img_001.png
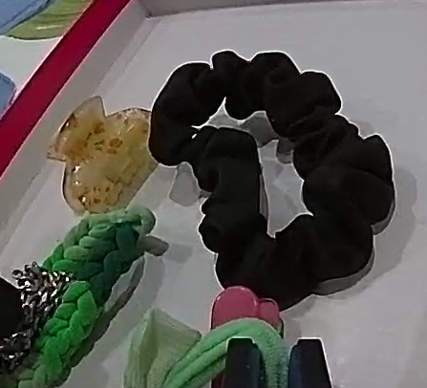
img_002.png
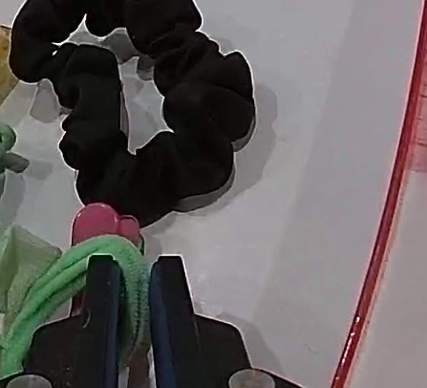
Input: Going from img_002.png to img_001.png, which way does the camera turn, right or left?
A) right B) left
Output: B)
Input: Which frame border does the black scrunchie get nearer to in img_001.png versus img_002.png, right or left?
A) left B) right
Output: B)
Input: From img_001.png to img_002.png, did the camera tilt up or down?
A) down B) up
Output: A)
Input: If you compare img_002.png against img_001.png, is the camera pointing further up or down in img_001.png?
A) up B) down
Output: A)
